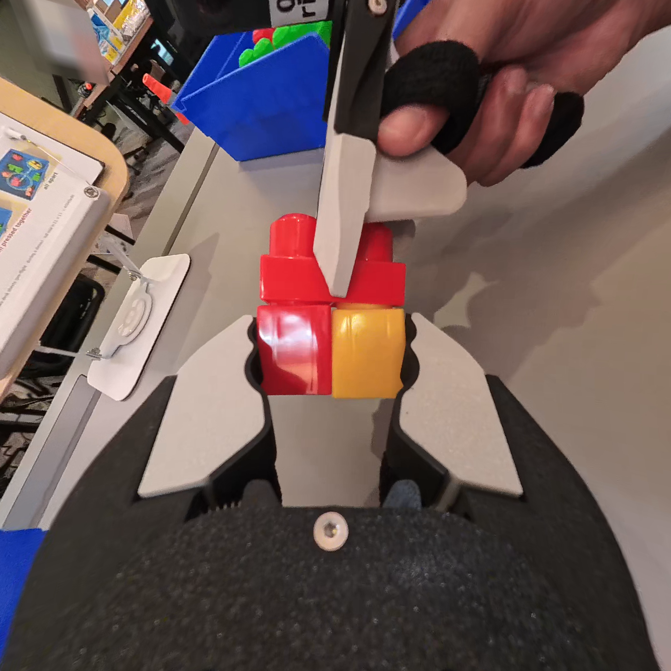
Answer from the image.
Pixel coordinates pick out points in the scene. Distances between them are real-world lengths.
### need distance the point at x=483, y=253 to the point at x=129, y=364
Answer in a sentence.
It comes to 17.5 in.

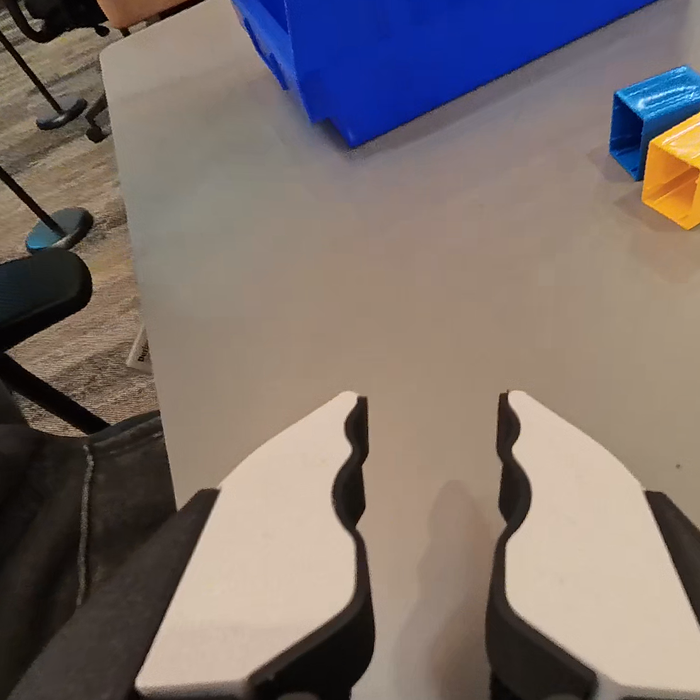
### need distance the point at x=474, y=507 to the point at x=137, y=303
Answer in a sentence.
It comes to 66.0 in.

